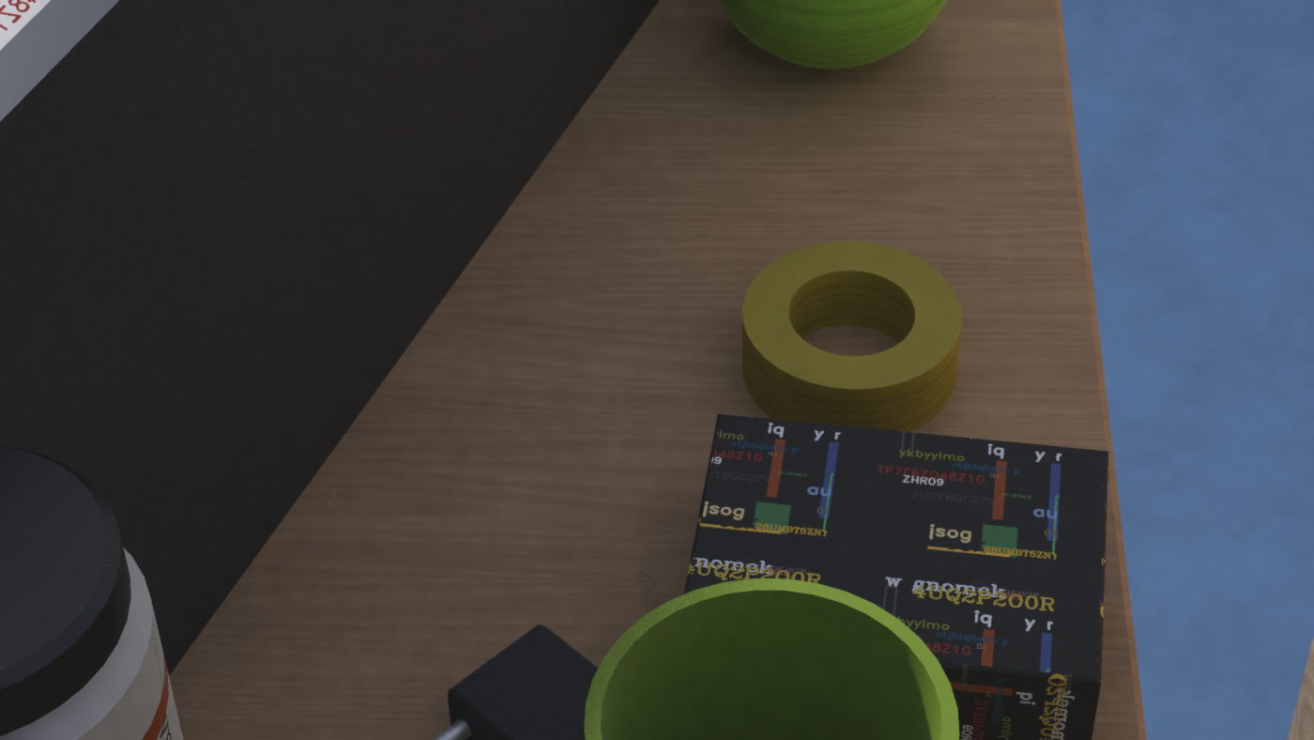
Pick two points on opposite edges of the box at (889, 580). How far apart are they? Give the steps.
Real span ≈ 9.2 cm
Opposite edges: (690, 562), (1103, 601)
Span in the image = sqrt((1103 - 690)^2 + (601 - 562)^2) = 415 px
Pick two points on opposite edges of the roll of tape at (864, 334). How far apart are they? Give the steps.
Real span ≈ 5.4 cm
Opposite edges: (743, 323), (959, 343)
Span in the image = sqrt((959 - 743)^2 + (343 - 323)^2) = 217 px
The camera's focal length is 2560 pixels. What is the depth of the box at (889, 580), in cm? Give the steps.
Distance from the camera = focal length * real span / span in the image = 2560 * 9.2 / 415 = 56.8 cm
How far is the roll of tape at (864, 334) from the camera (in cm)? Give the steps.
Distance from the camera = focal length * real span / span in the image = 2560 * 5.4 / 217 = 63.7 cm
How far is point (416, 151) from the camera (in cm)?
64.0
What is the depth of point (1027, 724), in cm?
56.2
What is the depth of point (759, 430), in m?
0.604
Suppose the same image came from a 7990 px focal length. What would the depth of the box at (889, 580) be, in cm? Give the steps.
Distance from the camera = focal length * real span / span in the image = 7990 * 9.2 / 415 = 177.1 cm
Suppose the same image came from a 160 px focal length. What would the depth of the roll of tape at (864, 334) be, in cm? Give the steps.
Distance from the camera = focal length * real span / span in the image = 160 * 5.4 / 217 = 4.0 cm
